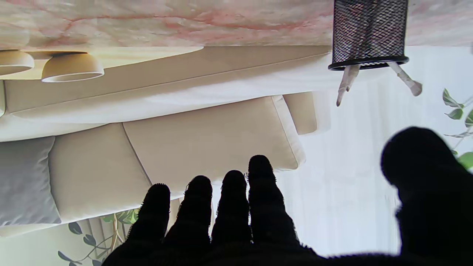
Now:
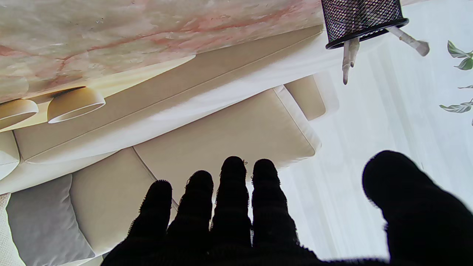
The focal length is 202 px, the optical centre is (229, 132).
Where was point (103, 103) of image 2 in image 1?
[101, 73]
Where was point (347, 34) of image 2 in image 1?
[350, 59]
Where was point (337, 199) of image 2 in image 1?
[309, 215]
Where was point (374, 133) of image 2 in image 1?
[358, 160]
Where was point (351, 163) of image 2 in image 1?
[330, 183]
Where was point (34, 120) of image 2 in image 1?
[28, 75]
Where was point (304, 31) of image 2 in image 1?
[313, 48]
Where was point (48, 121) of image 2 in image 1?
[42, 79]
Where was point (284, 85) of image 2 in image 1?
[283, 96]
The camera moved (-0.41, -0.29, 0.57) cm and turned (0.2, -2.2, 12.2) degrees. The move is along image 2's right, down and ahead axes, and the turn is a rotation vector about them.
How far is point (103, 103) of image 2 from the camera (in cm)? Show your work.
Same point in image 1: (101, 73)
Lens distortion: small
Corrected for the turn = (101, 73) rotated by (-0.2, 2.2, -12.2) degrees = (103, 102)
Shift in y = 102 - 103 = -1 px, too small to triangulate
Depth ~ 47.7 cm
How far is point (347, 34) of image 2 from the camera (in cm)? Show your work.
Same point in image 1: (350, 59)
Lens distortion: small
Corrected for the turn = (350, 59) rotated by (-0.2, 2.2, -12.2) degrees = (342, 33)
Shift in x = 342 - 347 = -5 px, too small to triangulate
Depth ~ 24.2 cm
